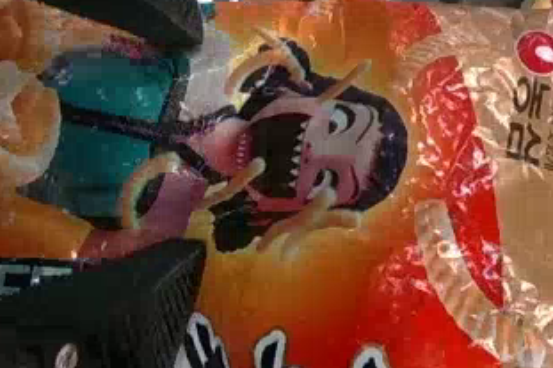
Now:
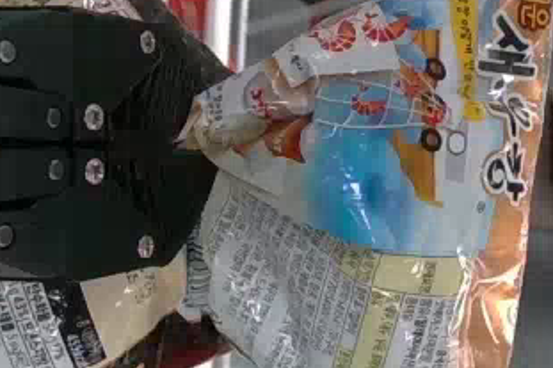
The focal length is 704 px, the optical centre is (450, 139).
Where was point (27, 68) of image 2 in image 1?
on the gripper
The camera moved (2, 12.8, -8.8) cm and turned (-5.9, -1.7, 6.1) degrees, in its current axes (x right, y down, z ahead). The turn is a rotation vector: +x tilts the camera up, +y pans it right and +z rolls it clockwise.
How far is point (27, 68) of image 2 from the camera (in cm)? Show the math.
Match in image 1: it moves with the camera, so can't triangulate
Depth ≈ 11.6 cm
